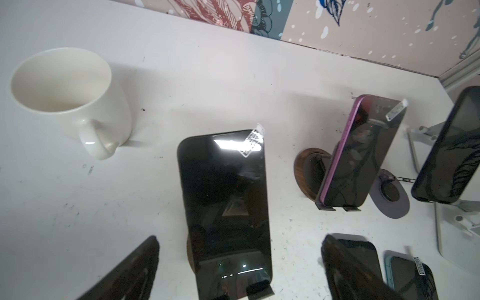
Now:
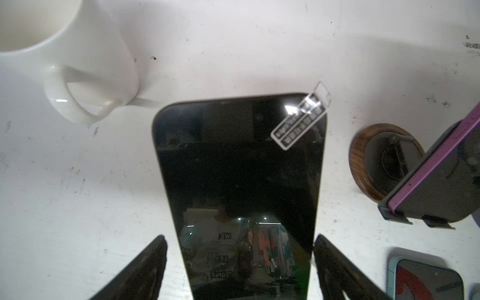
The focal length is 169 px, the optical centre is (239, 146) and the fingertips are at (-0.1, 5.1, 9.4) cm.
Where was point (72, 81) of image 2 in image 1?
[96, 129]
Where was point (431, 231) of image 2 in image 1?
[353, 218]
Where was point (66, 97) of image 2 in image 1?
[94, 140]
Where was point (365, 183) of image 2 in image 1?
[306, 189]
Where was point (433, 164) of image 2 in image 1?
[335, 163]
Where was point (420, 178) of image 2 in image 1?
[331, 176]
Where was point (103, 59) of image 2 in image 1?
[116, 114]
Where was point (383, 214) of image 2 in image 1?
[318, 207]
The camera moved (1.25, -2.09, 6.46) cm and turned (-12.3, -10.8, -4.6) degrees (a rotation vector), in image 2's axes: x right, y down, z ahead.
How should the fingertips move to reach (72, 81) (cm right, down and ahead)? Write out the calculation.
In image 1: (96, 129)
Lens distortion: small
With the camera's turn undone = (96, 129) rotated by (12.3, 10.8, 4.6) degrees = (141, 86)
Shift in x = 141 - 72 = 69 px
Pixels from centre = 141 - 239 = -98 px
Depth = (focal length * move right - pixels from centre * move ahead) / shift = (169 * 1.25 - (-98) * 6.46) / 69 = (211.25 - (-633.08)) / 69 = 844.33 / 69 = 12.2 cm
Right of the camera ~ -12.1 cm
Down from the camera ~ -4.4 cm
From the fingertips = (right, down, depth) - fingertips = (-12.1, -4.4, 12.2) - (-0.1, 5.1, 9.4) = (-12.0, -9.5, 2.8) cm
Is that point where the fingertips would close? no
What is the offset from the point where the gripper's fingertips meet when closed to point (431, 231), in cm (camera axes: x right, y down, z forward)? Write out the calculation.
In image 1: (353, 218)
Lens distortion: small
With the camera's turn undone = (353, 218) rotated by (12.3, 10.8, 4.6) degrees = (389, 196)
Shift in x = 389 - 431 = -42 px
Pixels from centre = 389 - 239 = 150 px
Depth = (focal length * move right - pixels from centre * move ahead) / shift = (169 * 1.25 - 150 * 6.46) / (-42) = (211.25 - 969) / (-42) = -757.75 / (-42) = 18.0 cm
Right of the camera ~ 20.5 cm
Down from the camera ~ 8.6 cm
From the fingertips = (right, down, depth) - fingertips = (20.5, 8.6, 18.0) - (-0.1, 5.1, 9.4) = (20.6, 3.5, 8.6) cm
Is that point where the fingertips would close? no
